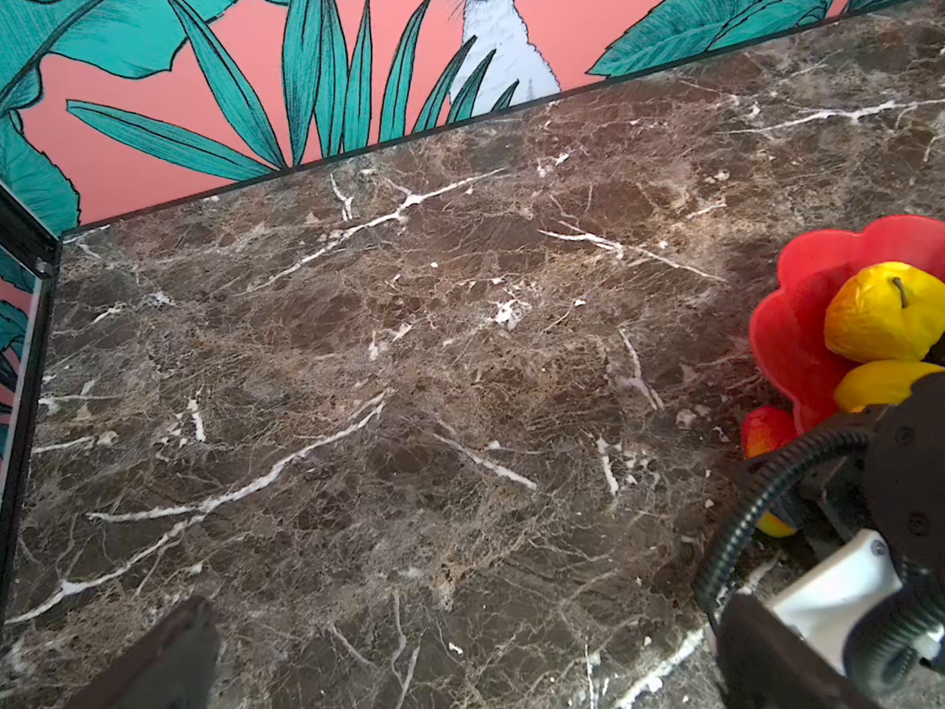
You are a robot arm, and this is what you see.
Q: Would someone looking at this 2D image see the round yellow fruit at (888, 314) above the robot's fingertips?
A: yes
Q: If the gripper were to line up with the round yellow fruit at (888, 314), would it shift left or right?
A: right
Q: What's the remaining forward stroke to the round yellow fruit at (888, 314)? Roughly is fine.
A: 23 centimetres
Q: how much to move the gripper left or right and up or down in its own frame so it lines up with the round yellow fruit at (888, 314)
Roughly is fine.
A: right by 27 centimetres, down by 5 centimetres
